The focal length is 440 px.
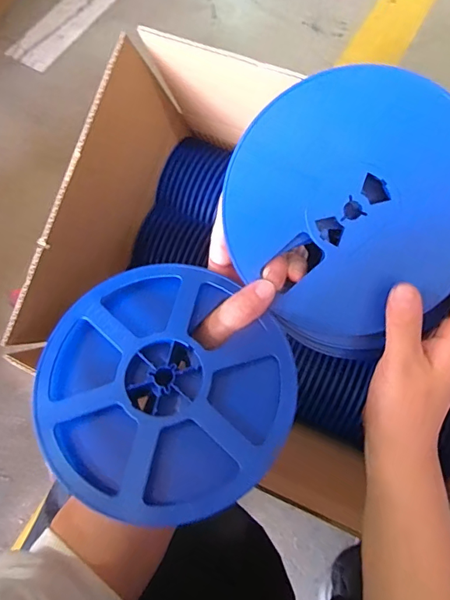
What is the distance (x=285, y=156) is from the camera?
0.951 feet

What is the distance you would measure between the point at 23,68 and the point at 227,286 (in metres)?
1.29

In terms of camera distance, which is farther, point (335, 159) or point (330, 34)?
point (330, 34)

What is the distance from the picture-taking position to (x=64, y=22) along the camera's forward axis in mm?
1330

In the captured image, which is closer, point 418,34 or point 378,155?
point 378,155

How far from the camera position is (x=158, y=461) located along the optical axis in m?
0.27

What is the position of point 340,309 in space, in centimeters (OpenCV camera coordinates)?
(8.2, 0.6, 31.1)

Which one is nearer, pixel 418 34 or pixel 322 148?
pixel 322 148

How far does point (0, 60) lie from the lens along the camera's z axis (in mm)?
1282

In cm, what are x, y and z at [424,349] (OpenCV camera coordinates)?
(13.2, 3.3, 29.0)

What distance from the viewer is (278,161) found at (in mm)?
291

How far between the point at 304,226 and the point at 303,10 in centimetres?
137.3

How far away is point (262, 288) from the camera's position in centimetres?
30.3

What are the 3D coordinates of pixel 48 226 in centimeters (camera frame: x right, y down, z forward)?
(-22.0, -9.1, 54.5)

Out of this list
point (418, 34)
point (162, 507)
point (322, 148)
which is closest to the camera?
point (162, 507)

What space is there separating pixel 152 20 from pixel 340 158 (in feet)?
4.24

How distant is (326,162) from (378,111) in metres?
0.04

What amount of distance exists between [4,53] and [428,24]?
127.7 centimetres

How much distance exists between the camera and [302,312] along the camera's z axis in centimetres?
31.3

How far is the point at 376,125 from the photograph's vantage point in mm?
275

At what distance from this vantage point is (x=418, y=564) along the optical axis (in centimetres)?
28.2

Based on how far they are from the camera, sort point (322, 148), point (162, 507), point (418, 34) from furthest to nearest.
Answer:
1. point (418, 34)
2. point (322, 148)
3. point (162, 507)

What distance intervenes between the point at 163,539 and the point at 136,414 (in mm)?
141
